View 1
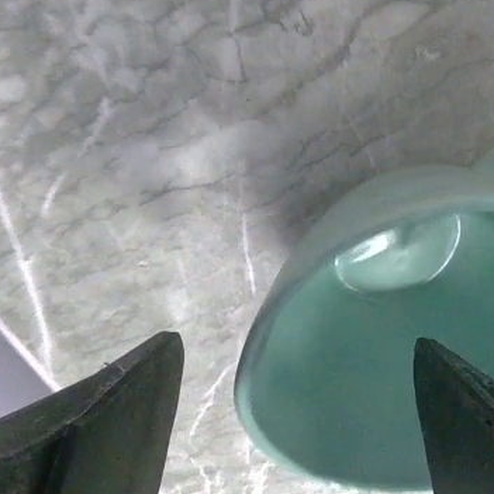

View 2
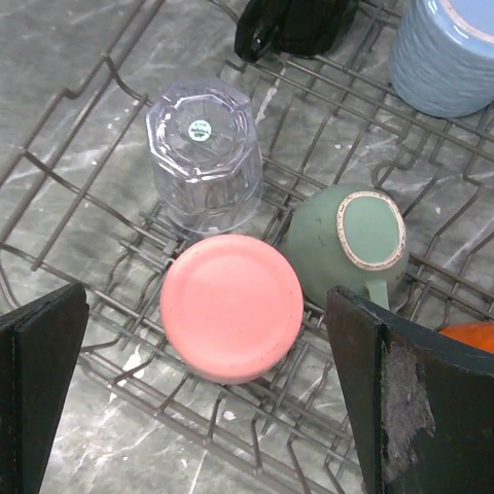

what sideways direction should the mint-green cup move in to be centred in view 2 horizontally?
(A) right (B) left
(B)
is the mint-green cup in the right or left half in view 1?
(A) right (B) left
(A)
